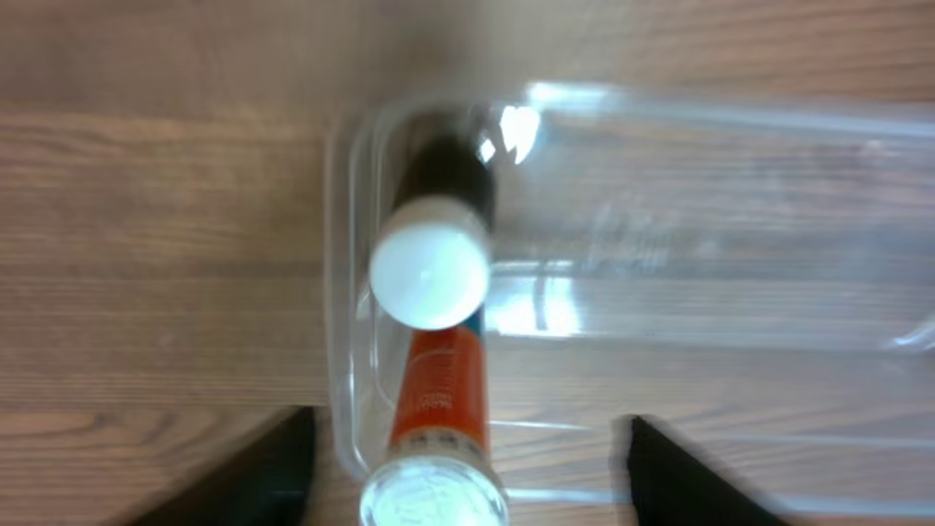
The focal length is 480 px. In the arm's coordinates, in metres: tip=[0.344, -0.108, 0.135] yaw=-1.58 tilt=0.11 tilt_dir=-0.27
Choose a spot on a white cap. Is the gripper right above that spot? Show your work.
White cap: at (430, 260)
Spot straight below the gripper: (460, 233)
Offset right in the image ≈ -0.007 m
Offset up in the image ≈ 0.027 m (measured parallel to the ground, though from here the point appears below the landing spot)
Image right, in the arm's axes = (cos(yaw), sin(yaw)) = (cos(-1.58), sin(-1.58)) = (-0.009, -1.000)
Image up, in the arm's axes = (-sin(yaw), cos(yaw)) = (1.000, -0.009)
Move = offset right × image right + offset up × image up = -0.007 × (-0.009, -1.000) + 0.027 × (1.000, -0.009) = (0.027, 0.007) m
Goal = tip + move = (0.344, -0.108) + (0.027, 0.007) = (0.371, -0.101) m
Length of the move = √(0.027² + 0.007²) = 0.028 m
Lined up (within 0.02 m)? 0.028 ≥ 0.02, so no
